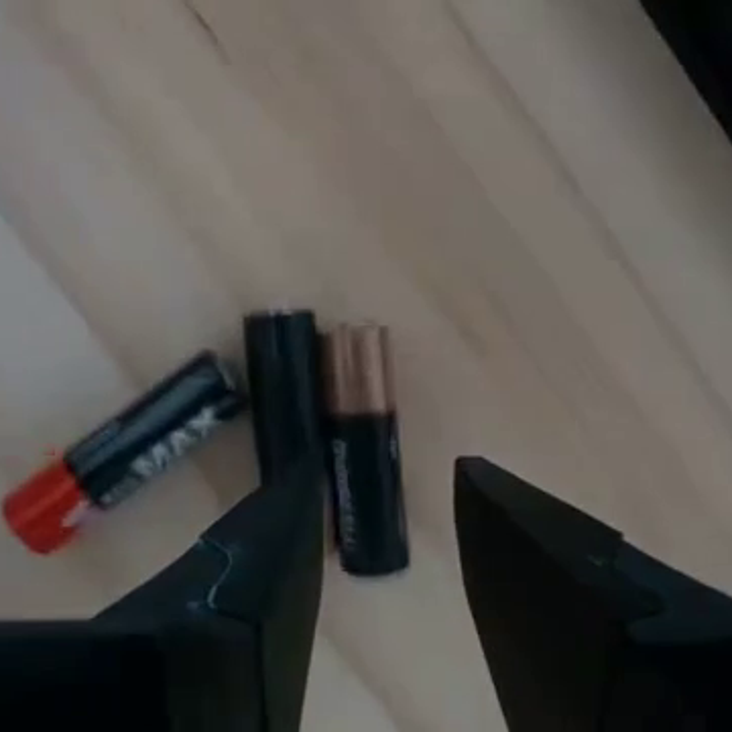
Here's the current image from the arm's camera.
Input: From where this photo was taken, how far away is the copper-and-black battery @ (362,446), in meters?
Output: 0.126 meters
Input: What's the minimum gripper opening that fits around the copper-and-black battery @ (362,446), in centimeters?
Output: 1.4 centimeters
